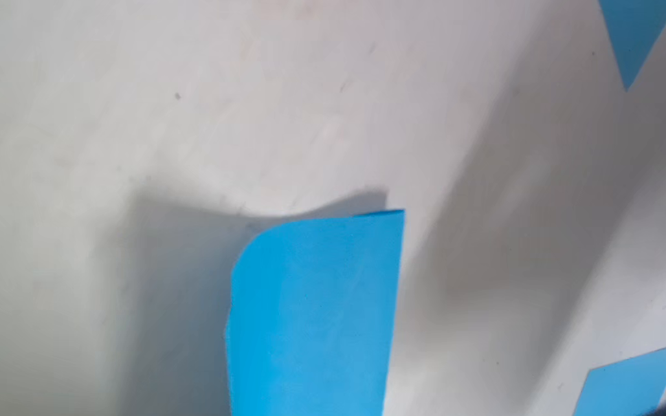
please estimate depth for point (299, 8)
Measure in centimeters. 7.2 cm from the camera.
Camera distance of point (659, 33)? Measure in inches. 6.2 in or so.
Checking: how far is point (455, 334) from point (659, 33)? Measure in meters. Around 0.108 m, point to point.
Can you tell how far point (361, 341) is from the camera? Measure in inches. I'd estimate 4.1 in.
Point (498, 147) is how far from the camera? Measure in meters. Around 0.117 m.
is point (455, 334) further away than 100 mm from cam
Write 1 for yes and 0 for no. 1
